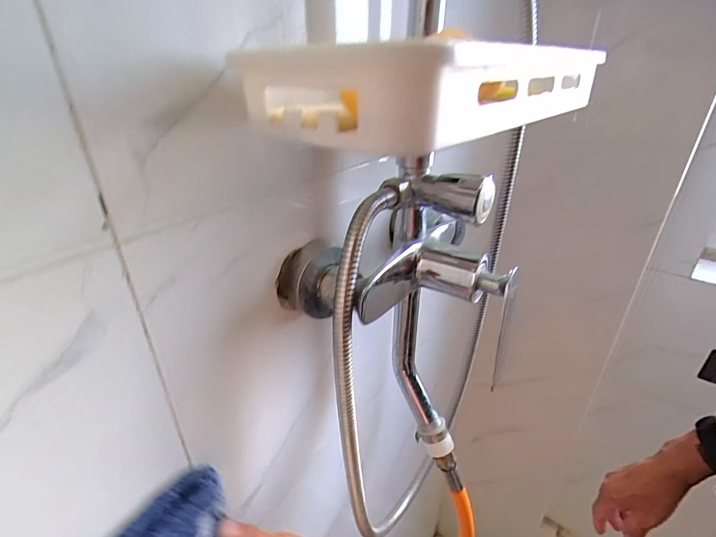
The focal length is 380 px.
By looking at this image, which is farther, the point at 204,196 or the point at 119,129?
the point at 204,196

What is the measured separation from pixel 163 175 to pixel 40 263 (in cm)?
6.4

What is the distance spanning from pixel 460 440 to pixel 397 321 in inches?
27.65

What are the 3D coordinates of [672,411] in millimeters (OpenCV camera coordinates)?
(706, 321, 857)

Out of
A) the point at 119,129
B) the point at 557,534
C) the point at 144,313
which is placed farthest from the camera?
the point at 557,534

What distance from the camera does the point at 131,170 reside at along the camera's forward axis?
17.6 cm

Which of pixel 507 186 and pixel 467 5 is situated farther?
pixel 507 186

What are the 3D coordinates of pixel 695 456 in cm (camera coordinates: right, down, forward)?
(39.2, 21.9, 44.4)

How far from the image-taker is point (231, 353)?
264 mm

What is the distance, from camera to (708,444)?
0.437 metres

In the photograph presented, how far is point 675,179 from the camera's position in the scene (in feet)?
1.941

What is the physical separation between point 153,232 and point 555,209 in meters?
0.605

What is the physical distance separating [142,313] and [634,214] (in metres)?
0.723

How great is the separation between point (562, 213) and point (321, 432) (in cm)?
50.8

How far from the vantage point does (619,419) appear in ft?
2.937

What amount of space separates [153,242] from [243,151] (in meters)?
0.067

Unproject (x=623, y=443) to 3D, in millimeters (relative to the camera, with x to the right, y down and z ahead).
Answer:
(643, 424, 927)

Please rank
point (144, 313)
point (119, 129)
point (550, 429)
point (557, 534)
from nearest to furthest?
point (119, 129) → point (144, 313) → point (550, 429) → point (557, 534)

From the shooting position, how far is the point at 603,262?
69.0 centimetres

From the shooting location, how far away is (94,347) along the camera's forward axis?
0.616 ft

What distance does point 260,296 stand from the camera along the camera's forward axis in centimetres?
26.9

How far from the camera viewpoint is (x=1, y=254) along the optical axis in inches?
5.90

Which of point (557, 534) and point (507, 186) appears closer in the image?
point (507, 186)
